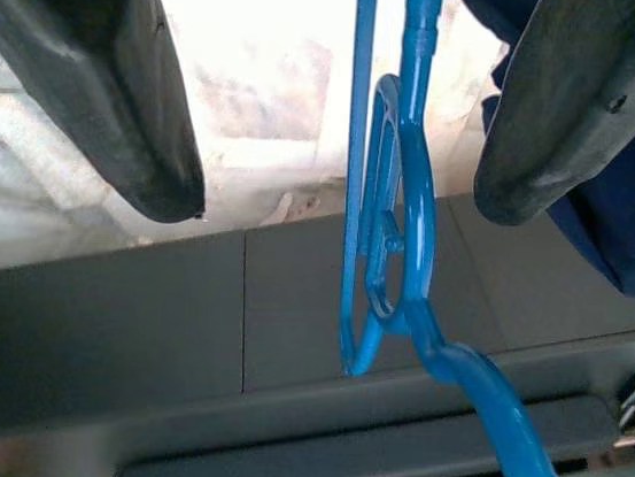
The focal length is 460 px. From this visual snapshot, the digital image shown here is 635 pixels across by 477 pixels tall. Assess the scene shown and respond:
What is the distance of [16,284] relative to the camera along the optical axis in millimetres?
807

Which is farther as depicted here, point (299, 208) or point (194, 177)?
point (299, 208)

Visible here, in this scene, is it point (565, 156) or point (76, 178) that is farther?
point (76, 178)

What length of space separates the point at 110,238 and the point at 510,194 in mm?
1085

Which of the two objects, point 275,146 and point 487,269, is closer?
point 487,269

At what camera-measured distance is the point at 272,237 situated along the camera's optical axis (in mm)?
778

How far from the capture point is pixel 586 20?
6.2 cm

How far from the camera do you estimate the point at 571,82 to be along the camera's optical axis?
0.065 meters

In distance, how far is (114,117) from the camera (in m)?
0.064

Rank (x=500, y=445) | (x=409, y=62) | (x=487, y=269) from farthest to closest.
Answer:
(x=487, y=269), (x=409, y=62), (x=500, y=445)

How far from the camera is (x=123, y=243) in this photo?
1.064 meters

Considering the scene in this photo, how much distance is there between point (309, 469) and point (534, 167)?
643 mm

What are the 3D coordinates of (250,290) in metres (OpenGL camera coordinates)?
(-0.101, -0.079, -0.702)

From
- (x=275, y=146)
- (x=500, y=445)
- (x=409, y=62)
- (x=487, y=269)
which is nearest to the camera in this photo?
(x=500, y=445)

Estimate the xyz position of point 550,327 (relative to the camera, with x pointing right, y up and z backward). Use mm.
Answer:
(292, -111, -559)

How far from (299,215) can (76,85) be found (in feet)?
3.196

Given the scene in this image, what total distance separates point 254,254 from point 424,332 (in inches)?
26.81

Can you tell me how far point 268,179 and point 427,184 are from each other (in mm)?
895

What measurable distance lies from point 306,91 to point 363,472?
635 mm

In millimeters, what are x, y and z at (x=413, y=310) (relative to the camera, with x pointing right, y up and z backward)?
(20, -15, -93)

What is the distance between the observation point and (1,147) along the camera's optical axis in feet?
2.870

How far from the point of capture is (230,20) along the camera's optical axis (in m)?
0.747

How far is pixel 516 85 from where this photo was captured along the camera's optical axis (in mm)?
79
